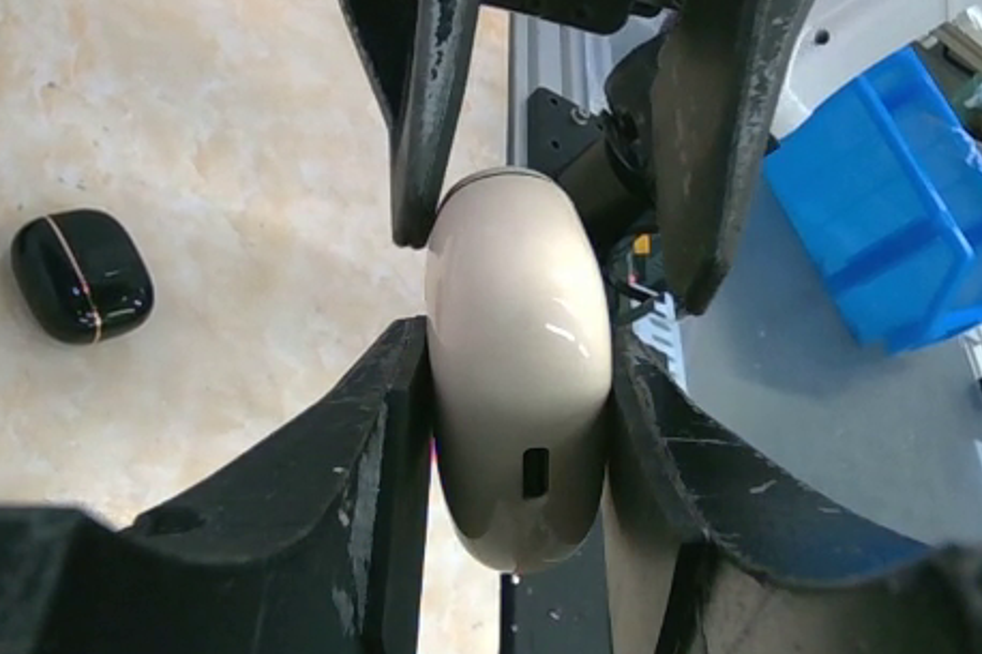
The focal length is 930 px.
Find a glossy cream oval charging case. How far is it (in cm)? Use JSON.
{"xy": [519, 316], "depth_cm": 10.8}
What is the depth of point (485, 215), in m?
0.12
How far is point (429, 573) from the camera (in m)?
0.40
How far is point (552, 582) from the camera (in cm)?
43.1
